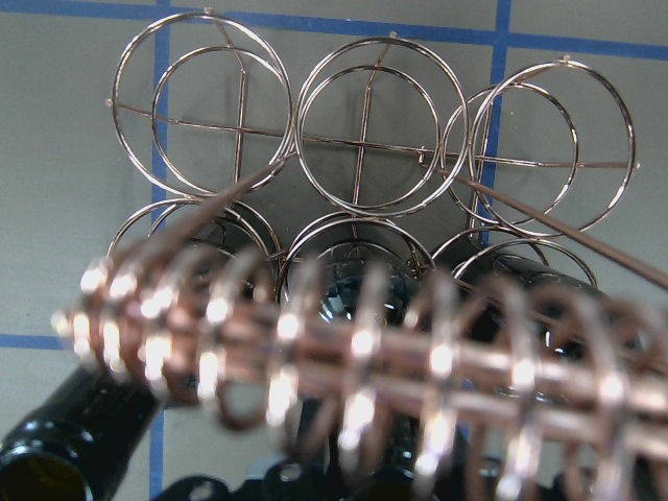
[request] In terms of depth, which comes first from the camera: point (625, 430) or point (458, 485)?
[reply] point (625, 430)
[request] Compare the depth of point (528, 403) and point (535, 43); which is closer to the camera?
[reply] point (528, 403)
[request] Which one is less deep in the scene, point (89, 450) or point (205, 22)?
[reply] point (89, 450)
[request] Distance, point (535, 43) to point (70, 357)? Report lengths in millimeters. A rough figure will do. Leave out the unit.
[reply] 409
